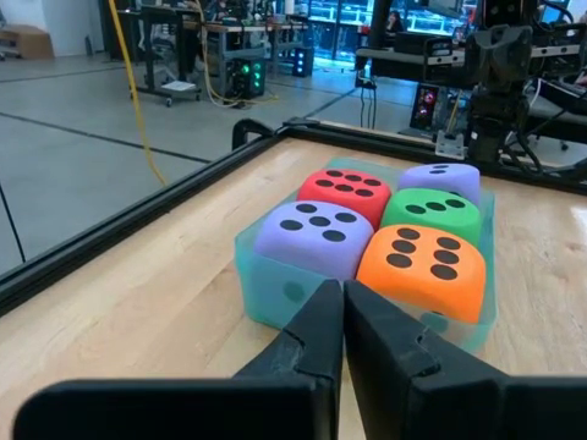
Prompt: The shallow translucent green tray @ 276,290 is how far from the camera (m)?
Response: around 0.290m

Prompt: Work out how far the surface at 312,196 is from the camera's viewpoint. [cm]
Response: around 35.6cm

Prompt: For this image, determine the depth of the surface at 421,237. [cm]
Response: around 28.9cm

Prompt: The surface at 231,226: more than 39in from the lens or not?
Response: nope

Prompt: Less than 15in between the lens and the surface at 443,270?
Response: yep

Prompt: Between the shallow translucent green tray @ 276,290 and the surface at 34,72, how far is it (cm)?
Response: around 594.7cm

